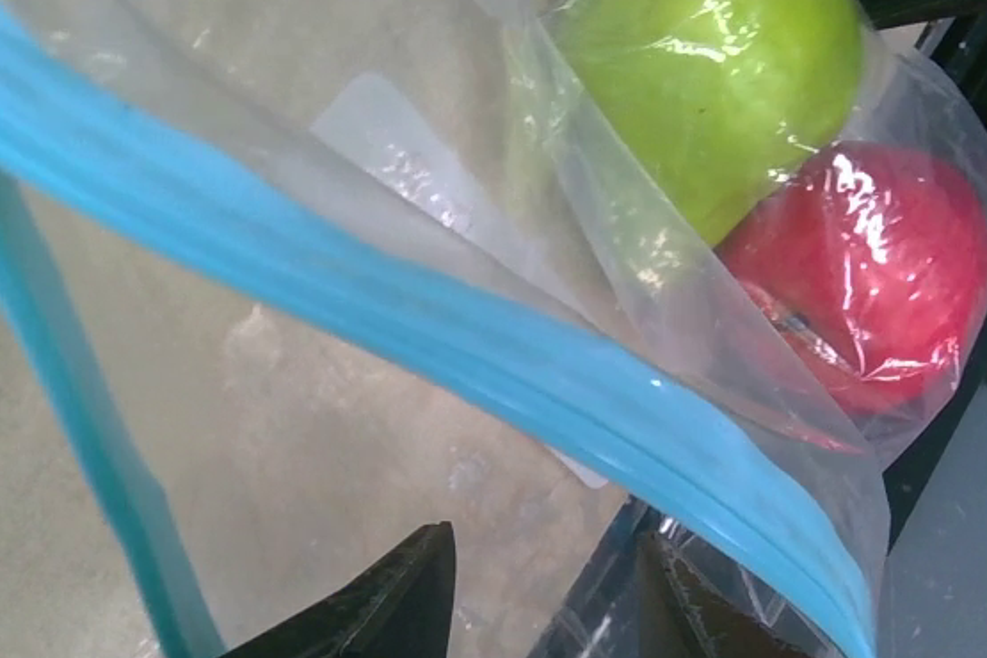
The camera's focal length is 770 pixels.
> Across the image, toward the green pear near (715,68), which way does the bag near (208,386) need to go? Left or right?
right
> Say right or left: which way should the red apple near (858,255) move to be centred horizontally in this photo?
left
> Quick check: is the red apple near (858,255) too wide for fingers that open to 10 cm?
No.
> Considering only the vertical axis of the image, is the bag near (208,386) down or up from the red apple near (858,255)?
down
> Against the green pear near (715,68), is the bag near (208,386) down or up in the picture?
down
